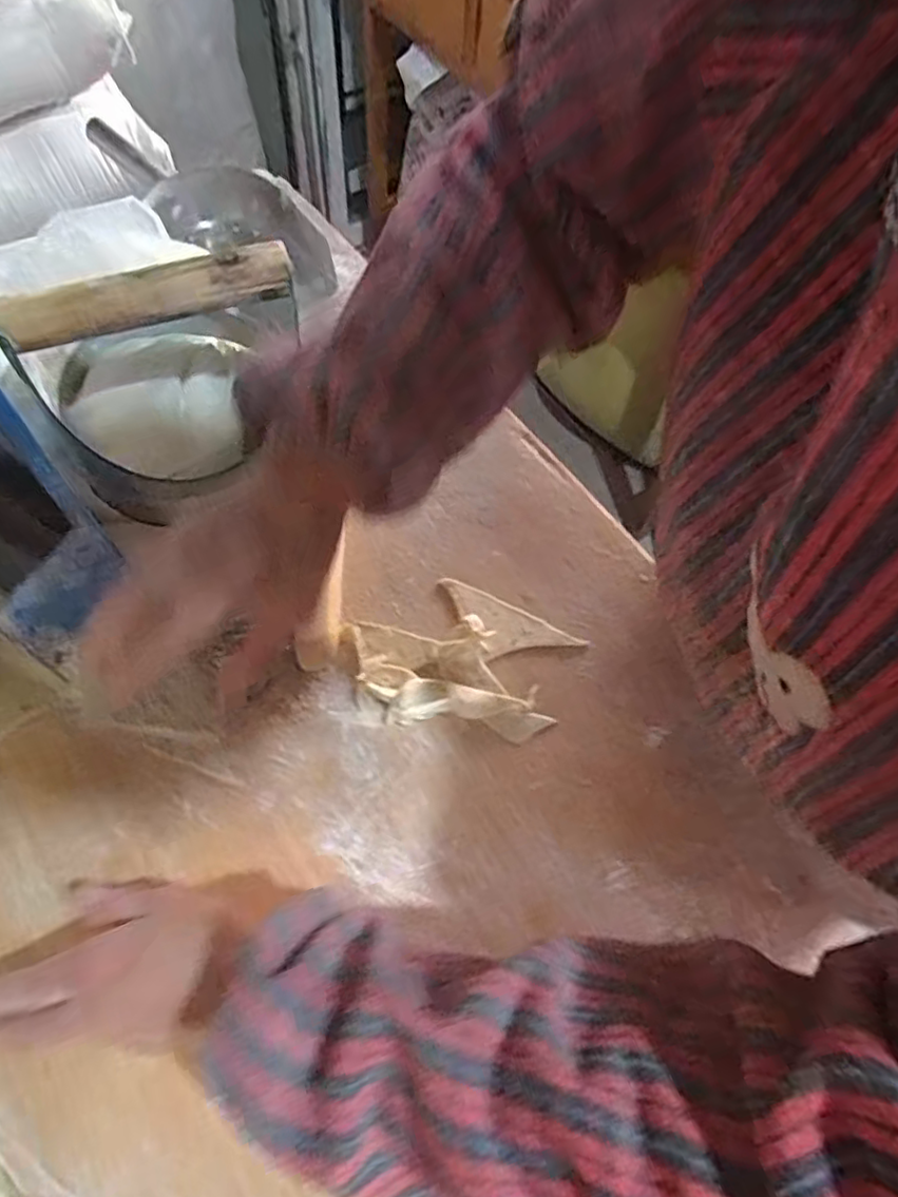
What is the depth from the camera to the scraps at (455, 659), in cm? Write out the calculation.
Edges: (343, 632), (556, 721)
True size across the view: about 15.1 cm
Apparent size = sqrt((556 - 343)^2 + (721 - 632)^2) = 231 px
Focal length: about 660 px
Distance = focal length * true size / apparent size = 660 * 15.1 / 231 = 43.1 cm
